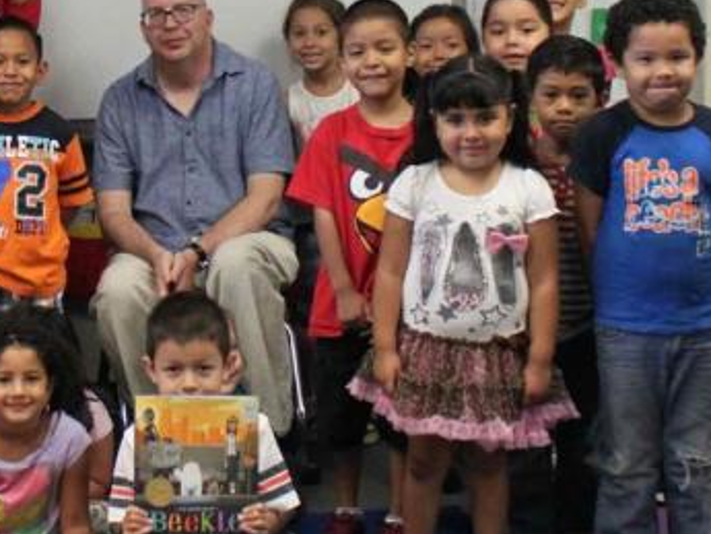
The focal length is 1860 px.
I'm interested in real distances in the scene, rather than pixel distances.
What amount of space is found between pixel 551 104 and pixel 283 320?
79cm

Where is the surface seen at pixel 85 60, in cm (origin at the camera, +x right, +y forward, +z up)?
(-71, 488, 55)

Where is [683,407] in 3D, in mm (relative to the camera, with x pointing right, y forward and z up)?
(644, 3777, -276)

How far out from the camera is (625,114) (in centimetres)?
373

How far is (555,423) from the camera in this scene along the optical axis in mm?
3785

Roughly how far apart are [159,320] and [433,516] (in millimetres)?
713

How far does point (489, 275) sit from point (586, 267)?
318mm

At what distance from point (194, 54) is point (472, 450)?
1258mm

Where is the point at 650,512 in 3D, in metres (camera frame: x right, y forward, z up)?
(0.59, 3.85, -0.49)

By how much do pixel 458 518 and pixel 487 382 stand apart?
91 cm

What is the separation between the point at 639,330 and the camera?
12.2 feet

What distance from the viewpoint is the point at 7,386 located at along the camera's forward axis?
3501 millimetres

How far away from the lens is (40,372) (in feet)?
11.6

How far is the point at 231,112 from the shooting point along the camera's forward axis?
4413 mm

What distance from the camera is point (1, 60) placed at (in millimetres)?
4089

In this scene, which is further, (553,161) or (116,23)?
(116,23)

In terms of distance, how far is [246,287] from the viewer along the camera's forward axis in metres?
4.13

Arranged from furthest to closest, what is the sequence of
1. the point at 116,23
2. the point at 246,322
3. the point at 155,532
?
the point at 116,23 → the point at 246,322 → the point at 155,532

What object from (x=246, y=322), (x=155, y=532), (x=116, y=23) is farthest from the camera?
(x=116, y=23)

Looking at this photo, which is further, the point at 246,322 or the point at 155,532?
the point at 246,322

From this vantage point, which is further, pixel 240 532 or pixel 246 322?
pixel 246 322

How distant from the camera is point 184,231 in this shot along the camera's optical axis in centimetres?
437

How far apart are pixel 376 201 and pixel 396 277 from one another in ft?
1.07
